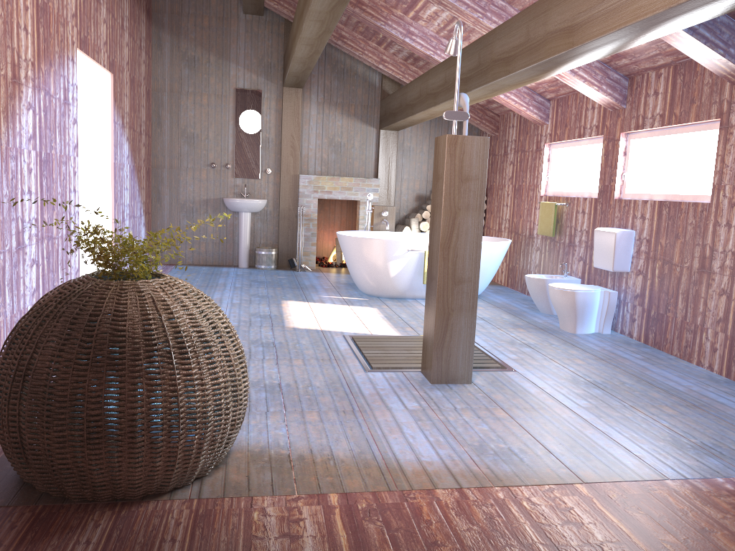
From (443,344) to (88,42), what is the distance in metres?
3.98

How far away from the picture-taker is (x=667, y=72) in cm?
501

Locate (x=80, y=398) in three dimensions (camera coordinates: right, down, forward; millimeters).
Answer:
(-956, 410, 2122)

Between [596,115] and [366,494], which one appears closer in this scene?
[366,494]

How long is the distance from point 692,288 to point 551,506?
2921mm

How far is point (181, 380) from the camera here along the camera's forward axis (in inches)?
88.9

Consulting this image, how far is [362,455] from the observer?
2.76 meters

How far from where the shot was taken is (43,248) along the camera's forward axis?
437 centimetres

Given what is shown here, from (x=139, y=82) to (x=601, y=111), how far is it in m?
5.22

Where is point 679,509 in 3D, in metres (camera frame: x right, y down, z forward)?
(1.18, 0.89, 2.41)

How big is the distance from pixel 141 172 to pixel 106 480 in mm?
6231

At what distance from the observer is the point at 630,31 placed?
3.15m

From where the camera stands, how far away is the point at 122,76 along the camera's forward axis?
21.8ft

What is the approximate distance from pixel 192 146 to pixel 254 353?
508 centimetres

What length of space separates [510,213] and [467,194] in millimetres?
4559

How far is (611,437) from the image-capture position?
311 cm

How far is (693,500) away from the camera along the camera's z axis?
2494mm

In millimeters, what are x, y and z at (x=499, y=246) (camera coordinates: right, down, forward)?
(1412, -312, 6825)

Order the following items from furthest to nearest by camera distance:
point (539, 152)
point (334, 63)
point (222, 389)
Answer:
point (334, 63)
point (539, 152)
point (222, 389)

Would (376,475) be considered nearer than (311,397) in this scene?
Yes

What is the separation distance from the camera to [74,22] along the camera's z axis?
4939mm

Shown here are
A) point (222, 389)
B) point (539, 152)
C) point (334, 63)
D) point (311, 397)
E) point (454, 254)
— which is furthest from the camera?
point (334, 63)

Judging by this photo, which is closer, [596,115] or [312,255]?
[596,115]
